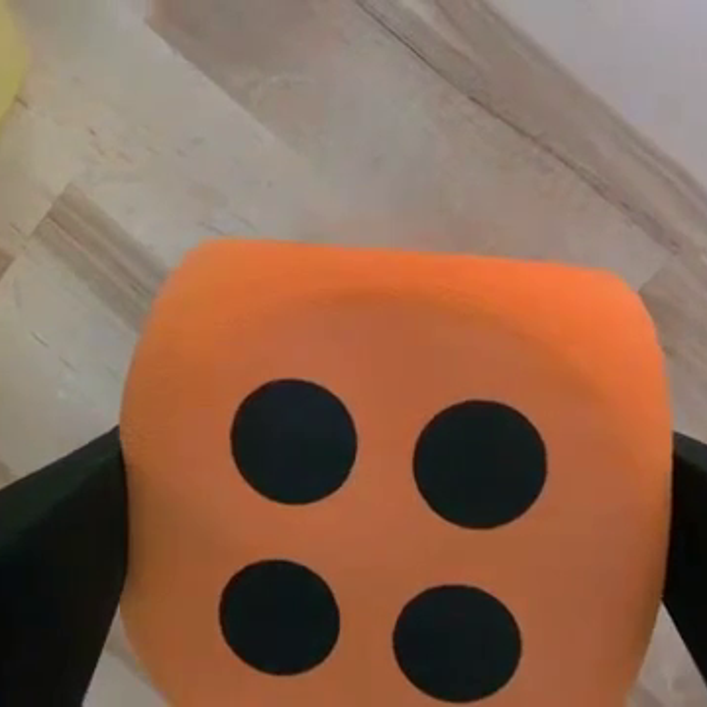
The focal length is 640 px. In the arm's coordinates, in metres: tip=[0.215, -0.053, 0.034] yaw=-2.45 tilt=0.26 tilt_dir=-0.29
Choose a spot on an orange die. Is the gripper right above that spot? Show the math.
Orange die: pixel (397, 531)
Where the gripper would land: (393, 462)
Error right in the image ≈ 0.002 m
Error up in the image ≈ -0.001 m
Image right, in the arm's axes = (cos(yaw), sin(yaw)) = (cos(-2.45), sin(-2.45)) = (-0.770, -0.638)
Image up, in the arm's axes = (-sin(yaw), cos(yaw)) = (0.638, -0.770)
Move = error right * image right + error up * image up = 0.002 * (-0.770, -0.638) + (-0.001) * (0.638, -0.770) = (-0.002, -0.001) m
Target = tip + move = (0.215, -0.053) + (-0.002, -0.001) = (0.213, -0.054) m
Length of the move = sqrt((-0.002)^2 + (-0.001)^2) = 0.002 m
Lined up (within 0.02 m)? 0.002 < 0.02, so yes
